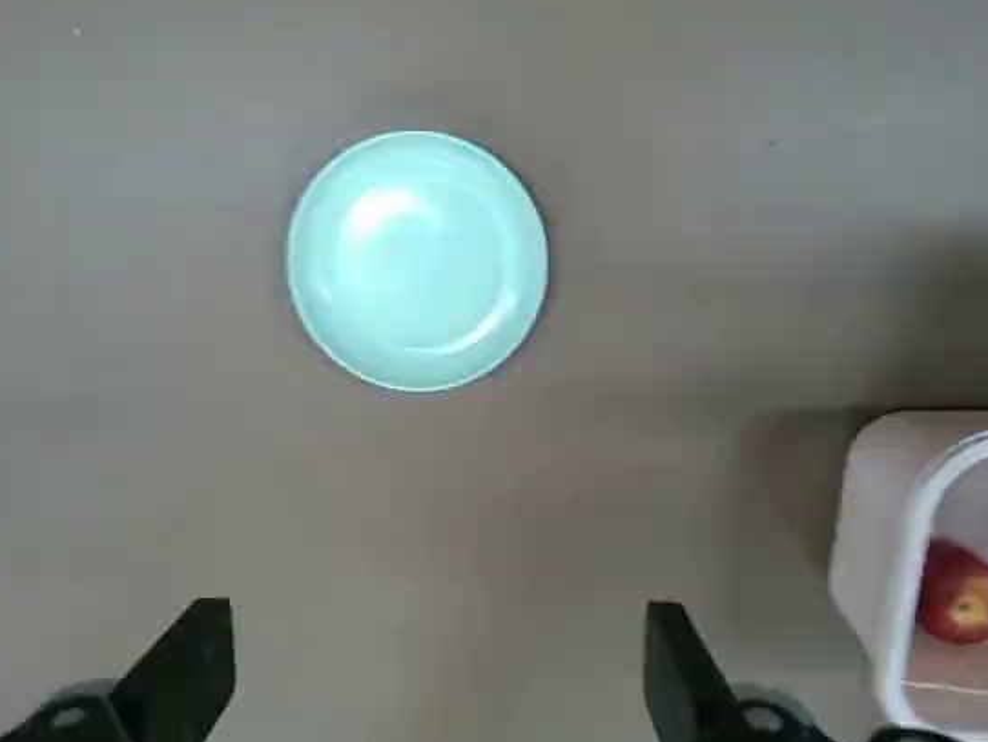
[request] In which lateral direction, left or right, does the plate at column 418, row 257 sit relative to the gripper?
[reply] Left.
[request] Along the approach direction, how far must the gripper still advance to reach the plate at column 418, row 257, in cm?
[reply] About 41.7 centimeters.
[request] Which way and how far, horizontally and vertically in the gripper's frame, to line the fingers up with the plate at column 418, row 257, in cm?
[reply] 4.8 centimeters left, 9.6 centimeters up.
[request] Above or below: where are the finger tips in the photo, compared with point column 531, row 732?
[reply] Above.
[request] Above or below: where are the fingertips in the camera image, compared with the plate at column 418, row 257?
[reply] Below.
